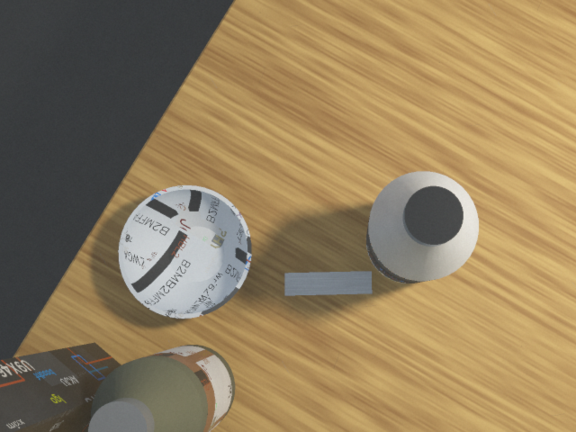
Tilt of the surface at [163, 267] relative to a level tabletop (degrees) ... 45°
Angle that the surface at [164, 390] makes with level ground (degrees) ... 59°
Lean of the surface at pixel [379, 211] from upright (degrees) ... 28°
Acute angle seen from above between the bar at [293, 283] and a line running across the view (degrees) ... 1°
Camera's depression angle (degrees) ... 82°
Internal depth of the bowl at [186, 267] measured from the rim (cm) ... 4 cm
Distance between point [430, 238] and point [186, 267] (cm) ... 24 cm
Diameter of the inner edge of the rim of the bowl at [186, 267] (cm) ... 9 cm
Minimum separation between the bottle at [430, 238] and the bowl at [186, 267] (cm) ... 8 cm
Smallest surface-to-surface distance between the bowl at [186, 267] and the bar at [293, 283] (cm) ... 3 cm
